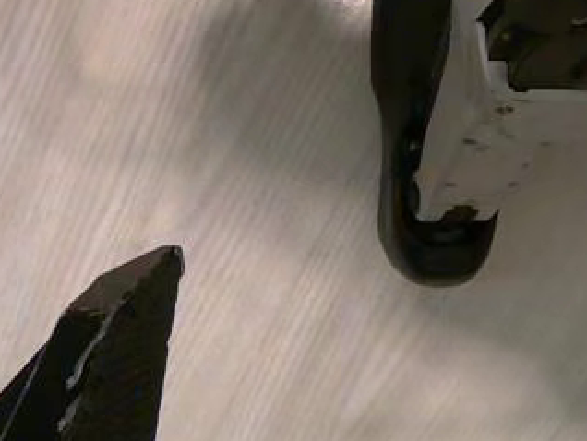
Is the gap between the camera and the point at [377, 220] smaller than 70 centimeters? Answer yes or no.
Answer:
yes
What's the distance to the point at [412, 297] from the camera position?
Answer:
47.3 centimeters
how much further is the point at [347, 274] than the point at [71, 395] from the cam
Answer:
39.3 centimeters
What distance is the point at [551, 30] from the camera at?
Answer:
19.5 centimeters
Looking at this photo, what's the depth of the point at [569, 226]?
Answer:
45.1 centimeters
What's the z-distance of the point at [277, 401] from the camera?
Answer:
50.4 centimeters
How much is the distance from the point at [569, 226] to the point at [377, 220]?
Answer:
11.7 centimeters
